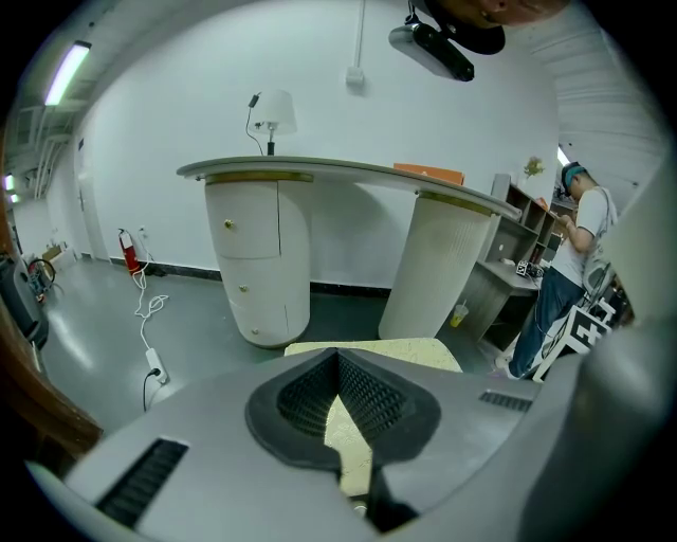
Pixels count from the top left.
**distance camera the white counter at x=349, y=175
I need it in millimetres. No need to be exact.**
About 361mm from the camera.

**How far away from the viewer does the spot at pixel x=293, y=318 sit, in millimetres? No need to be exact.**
It's roughly 677mm from the lens.

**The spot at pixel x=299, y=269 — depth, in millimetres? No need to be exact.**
That's 604mm.

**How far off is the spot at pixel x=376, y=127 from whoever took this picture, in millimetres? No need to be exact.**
I'd estimate 660mm.

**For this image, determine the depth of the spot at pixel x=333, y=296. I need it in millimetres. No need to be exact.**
Roughly 1112mm from the viewpoint.

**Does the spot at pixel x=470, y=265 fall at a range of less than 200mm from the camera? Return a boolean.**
false

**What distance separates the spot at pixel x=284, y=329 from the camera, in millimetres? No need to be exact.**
That's 664mm.

